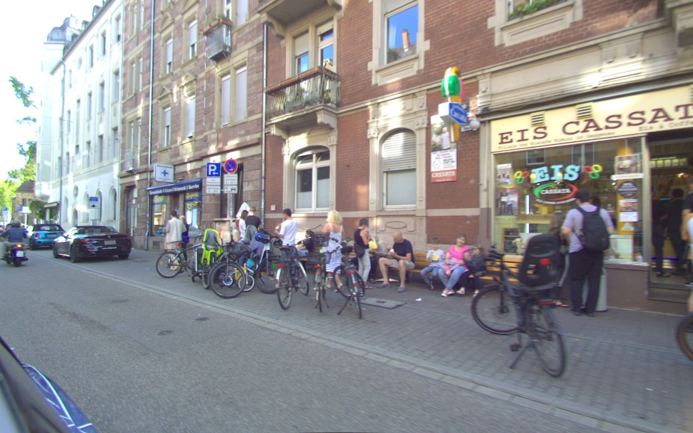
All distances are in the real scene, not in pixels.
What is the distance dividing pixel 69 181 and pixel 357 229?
3245 cm

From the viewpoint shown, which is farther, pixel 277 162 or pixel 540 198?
pixel 277 162

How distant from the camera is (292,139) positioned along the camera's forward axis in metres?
11.4

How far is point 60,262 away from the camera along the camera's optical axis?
45.4 ft

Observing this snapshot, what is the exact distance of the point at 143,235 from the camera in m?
19.0

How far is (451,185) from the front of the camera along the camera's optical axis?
7880 millimetres

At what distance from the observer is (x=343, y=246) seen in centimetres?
622

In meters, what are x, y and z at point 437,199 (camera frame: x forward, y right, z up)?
(8.04, 2.15, 0.33)

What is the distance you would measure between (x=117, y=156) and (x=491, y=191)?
76.6ft

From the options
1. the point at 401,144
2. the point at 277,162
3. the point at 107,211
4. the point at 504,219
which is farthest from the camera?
the point at 107,211

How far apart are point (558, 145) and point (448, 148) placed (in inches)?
82.7

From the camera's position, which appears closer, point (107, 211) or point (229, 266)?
point (229, 266)

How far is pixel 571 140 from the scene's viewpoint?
21.0ft

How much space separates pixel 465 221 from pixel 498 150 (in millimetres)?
1550

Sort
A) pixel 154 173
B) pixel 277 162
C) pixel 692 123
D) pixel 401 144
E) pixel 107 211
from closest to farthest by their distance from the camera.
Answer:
pixel 692 123 < pixel 401 144 < pixel 277 162 < pixel 154 173 < pixel 107 211

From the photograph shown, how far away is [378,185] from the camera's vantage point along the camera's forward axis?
9170 millimetres

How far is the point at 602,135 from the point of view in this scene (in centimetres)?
611

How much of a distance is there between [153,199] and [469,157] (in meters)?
16.7

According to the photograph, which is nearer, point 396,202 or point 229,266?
point 229,266

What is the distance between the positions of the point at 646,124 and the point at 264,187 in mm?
9999

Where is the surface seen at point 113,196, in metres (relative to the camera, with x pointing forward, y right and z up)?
(23.43, -14.82, 1.18)

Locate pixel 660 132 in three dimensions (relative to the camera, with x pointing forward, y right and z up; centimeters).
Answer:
(591, 523, 131)

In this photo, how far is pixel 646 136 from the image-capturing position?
18.8ft
